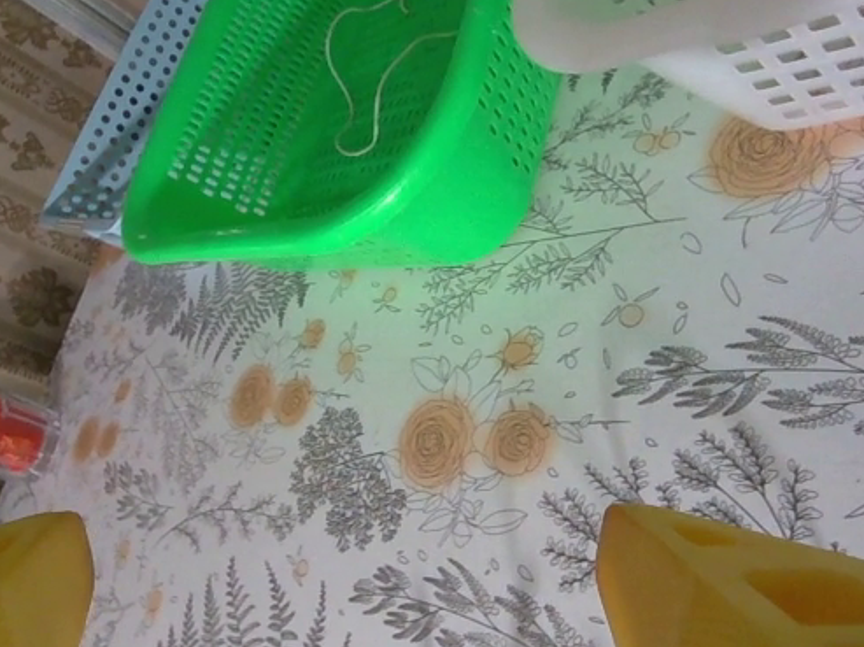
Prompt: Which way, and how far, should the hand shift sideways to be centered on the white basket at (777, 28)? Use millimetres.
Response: About 97 millimetres right, I think.

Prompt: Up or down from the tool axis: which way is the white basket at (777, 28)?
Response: It's up.

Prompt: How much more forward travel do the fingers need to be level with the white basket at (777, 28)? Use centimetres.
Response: 9.0 centimetres more.

